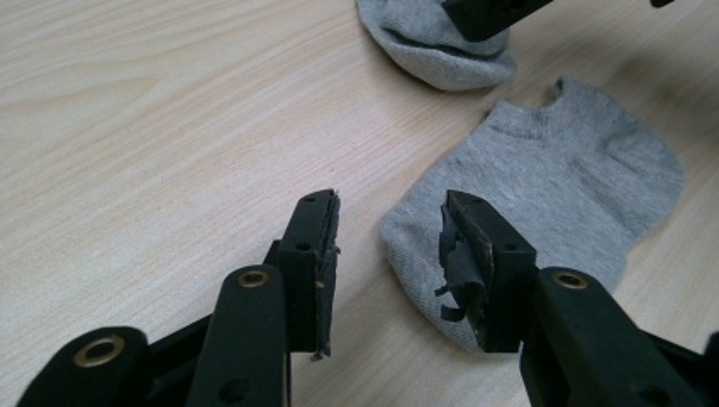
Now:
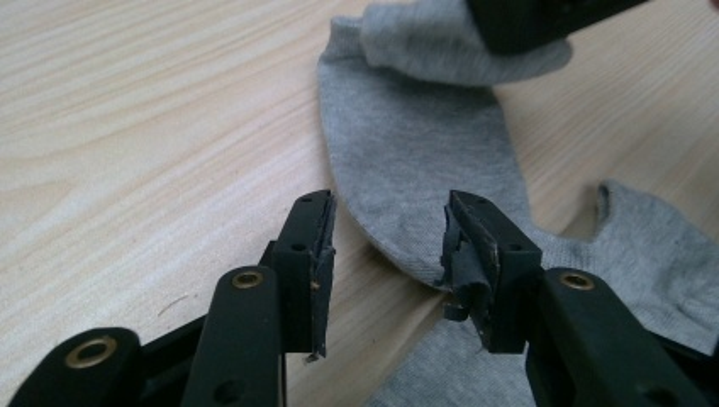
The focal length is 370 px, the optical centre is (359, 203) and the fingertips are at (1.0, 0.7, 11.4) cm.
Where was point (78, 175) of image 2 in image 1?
[160, 73]
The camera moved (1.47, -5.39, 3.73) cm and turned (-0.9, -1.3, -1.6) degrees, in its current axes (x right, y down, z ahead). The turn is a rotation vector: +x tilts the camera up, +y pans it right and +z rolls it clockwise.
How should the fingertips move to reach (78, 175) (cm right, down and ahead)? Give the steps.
Same point in image 1: (160, 73)
Lens distortion: small
With the camera's turn undone = (160, 73) rotated by (0.9, 1.3, 1.6) degrees = (173, 63)
Parallax in y = 63 - 175 = -112 px
Pixels from centre = 63 - 203 = -140 px
Depth = (focal length * move down - pixels from centre * move ahead) / parallax = (370 * (-5.39) - (-140) * 3.73) / (-112) = (-1994.3 - (-522.2)) / (-112) = -1472.1 / (-112) = 13.1 cm
Right of the camera ~ -10.1 cm
Down from the camera ~ -1.0 cm
Offset = (right, down, depth) - fingertips = (-10.1, -1.0, 13.1) - (1.0, 0.7, 11.4) = (-11.1, -1.7, 1.7) cm
Would closing now pinch that exact spot? no
